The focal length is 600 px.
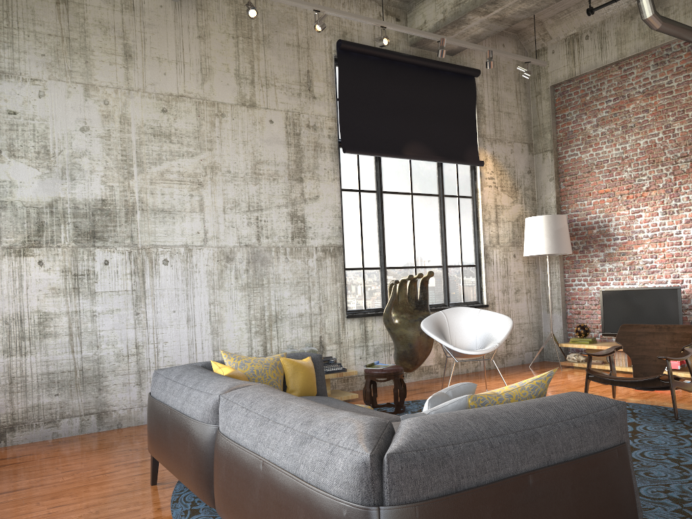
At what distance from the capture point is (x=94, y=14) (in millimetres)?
6143

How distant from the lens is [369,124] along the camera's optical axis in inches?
313

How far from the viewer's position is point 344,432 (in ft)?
6.82

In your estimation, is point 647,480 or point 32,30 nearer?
point 647,480

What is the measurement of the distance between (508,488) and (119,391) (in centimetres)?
505

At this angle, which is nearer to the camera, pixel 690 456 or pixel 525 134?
pixel 690 456

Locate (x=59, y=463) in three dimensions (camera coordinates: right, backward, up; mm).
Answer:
(-2349, -4906, -1510)

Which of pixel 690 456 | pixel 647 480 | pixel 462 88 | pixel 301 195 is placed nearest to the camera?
pixel 647 480

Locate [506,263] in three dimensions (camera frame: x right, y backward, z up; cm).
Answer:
(249, -928, 23)

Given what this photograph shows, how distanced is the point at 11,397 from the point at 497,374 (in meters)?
5.99

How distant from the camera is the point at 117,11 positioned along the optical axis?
627cm

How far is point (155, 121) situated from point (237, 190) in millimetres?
1144

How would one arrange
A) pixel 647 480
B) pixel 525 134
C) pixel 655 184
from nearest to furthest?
pixel 647 480
pixel 655 184
pixel 525 134

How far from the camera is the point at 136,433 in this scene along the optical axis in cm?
585

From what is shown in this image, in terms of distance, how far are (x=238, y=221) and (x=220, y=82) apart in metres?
1.60

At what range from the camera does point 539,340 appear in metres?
9.62

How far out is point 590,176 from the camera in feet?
29.5

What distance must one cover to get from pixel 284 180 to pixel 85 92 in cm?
233

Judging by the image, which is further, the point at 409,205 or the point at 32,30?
the point at 409,205

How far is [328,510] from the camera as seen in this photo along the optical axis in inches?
75.4

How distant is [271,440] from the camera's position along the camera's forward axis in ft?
7.85

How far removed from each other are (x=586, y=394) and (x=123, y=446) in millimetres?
4280

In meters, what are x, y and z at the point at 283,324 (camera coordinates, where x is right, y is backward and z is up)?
(-0.75, -7.17, -0.54)
